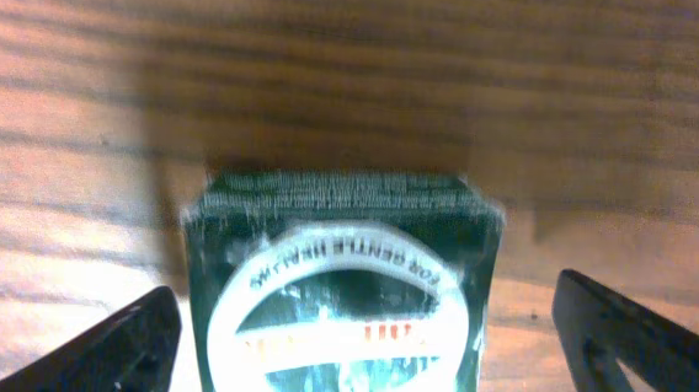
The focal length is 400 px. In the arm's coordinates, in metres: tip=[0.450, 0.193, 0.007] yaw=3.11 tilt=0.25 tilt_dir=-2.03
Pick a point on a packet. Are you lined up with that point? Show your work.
Packet: at (341, 258)
Where the gripper would land: (355, 315)
Offset right in the image ≈ -0.004 m
Offset up in the image ≈ 0.018 m
Image right, in the arm's axes = (cos(yaw), sin(yaw)) = (cos(3.11), sin(3.11)) = (-1.000, 0.032)
Image up, in the arm's axes = (-sin(yaw), cos(yaw)) = (-0.032, -1.000)
Move = offset right · image right + offset up · image up = -0.004 · (-1.000, 0.032) + 0.018 · (-0.032, -1.000) = (0.003, -0.018) m
Target = tip + move = (0.450, 0.193) + (0.003, -0.018) = (0.453, 0.175) m
Distance to move = √(0.003² + (-0.018)²) = 0.018 m
Lined up (within 0.02 m)? 0.018 < 0.02, so yes
